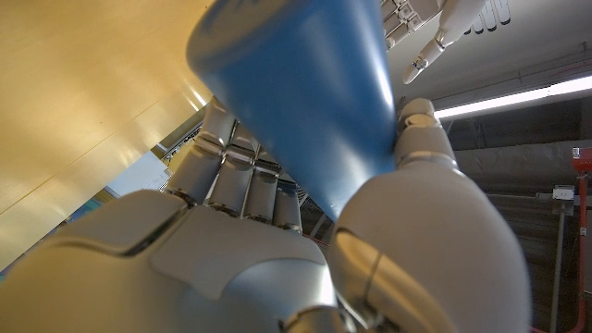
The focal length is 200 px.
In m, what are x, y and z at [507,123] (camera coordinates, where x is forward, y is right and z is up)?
(3.309, 3.476, 0.717)

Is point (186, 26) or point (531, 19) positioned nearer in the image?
point (186, 26)

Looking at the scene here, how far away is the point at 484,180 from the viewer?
2.712 m

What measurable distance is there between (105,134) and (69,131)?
0.390 feet

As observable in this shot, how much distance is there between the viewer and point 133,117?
43.4 cm

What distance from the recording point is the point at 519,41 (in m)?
2.937

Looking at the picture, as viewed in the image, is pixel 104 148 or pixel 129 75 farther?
pixel 104 148

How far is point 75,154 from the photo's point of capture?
14.25 inches

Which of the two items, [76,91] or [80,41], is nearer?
[80,41]

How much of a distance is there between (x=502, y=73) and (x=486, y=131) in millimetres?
869

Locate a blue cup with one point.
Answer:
(305,92)

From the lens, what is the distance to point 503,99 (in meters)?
2.456

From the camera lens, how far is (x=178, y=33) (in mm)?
278

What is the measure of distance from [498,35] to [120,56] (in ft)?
15.273

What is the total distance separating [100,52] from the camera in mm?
201

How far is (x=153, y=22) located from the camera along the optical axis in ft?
0.727

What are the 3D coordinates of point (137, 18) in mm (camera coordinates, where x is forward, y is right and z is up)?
(199, -151, 138)

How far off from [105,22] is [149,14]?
0.044m
